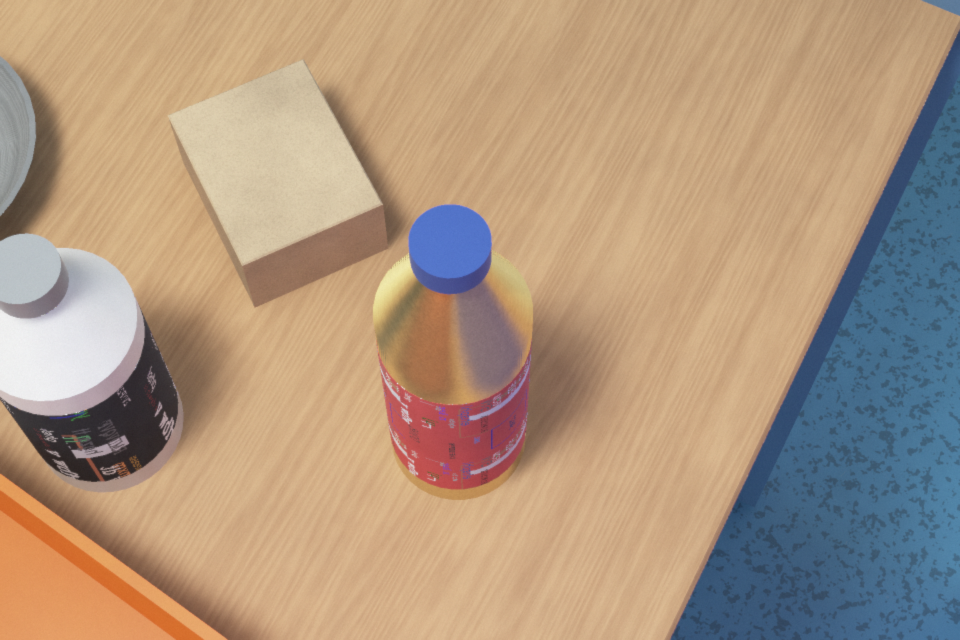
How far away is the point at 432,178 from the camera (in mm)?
817

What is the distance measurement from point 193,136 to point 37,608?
0.755 feet

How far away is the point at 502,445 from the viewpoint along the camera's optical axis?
2.301 feet

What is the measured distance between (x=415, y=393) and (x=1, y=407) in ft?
0.779

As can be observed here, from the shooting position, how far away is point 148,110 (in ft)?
2.739

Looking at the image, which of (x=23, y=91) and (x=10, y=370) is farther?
(x=23, y=91)

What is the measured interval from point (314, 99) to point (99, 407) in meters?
0.199

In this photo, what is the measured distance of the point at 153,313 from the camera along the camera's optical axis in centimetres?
78.6

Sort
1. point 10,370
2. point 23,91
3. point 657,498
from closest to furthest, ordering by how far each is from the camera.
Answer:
1. point 10,370
2. point 657,498
3. point 23,91

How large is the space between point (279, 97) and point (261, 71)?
0.067 metres

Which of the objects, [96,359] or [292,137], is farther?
[292,137]

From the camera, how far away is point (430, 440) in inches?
26.79

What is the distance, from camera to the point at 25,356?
0.636 meters

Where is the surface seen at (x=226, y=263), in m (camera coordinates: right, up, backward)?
(-0.125, 0.028, -0.797)

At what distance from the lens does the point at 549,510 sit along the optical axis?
74.3cm

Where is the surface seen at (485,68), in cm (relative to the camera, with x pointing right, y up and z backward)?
(0.3, 13.1, -84.5)

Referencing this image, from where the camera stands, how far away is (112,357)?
650mm
